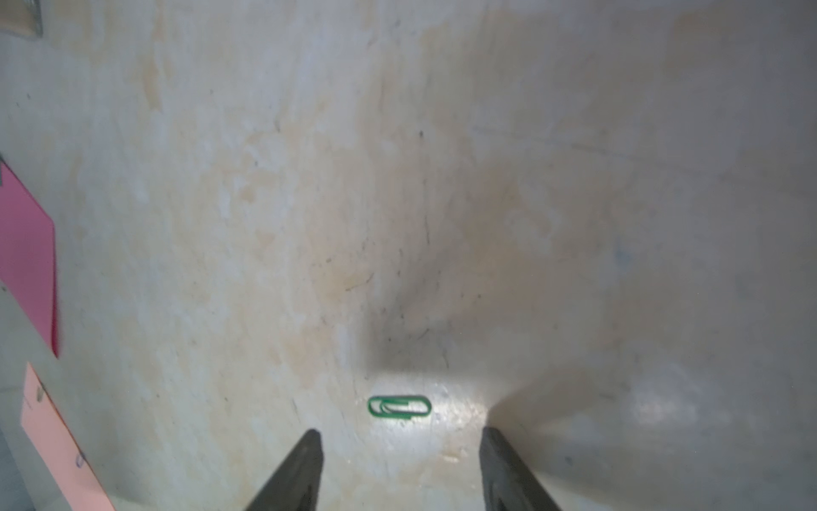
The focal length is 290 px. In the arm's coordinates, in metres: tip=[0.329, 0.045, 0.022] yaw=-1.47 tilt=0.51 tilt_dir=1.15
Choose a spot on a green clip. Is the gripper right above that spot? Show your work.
Green clip: at (399, 406)
Going straight down, the gripper lands at: (417, 416)
Error right in the image ≈ -0.007 m
Error up in the image ≈ 0.002 m
Image right, in the arm's axes = (cos(yaw), sin(yaw)) = (cos(-1.47), sin(-1.47)) = (0.101, -0.995)
Image up, in the arm's axes = (-sin(yaw), cos(yaw)) = (0.995, 0.101)
Move = error right × image right + error up × image up = -0.007 × (0.101, -0.995) + 0.002 × (0.995, 0.101) = (0.001, 0.007) m
New position = tip + move = (0.329, 0.045) + (0.001, 0.007) = (0.330, 0.052) m
Length of the move = √(0.001² + 0.007²) = 0.007 m
Lined up (within 0.02 m)? 0.007 < 0.02, so yes
